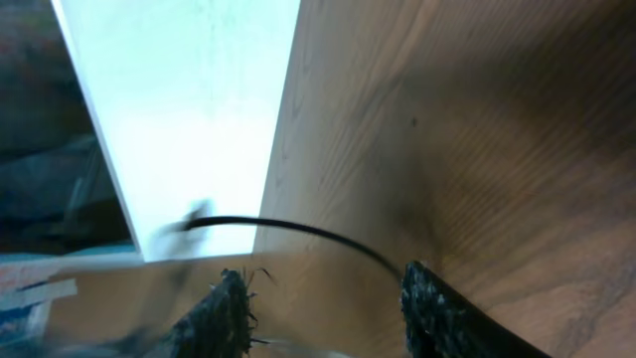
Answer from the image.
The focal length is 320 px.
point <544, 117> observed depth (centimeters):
14.9
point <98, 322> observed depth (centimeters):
90.4
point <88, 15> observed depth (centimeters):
47.9
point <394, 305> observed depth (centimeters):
8.6
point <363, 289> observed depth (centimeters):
33.0
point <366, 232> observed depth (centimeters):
32.1
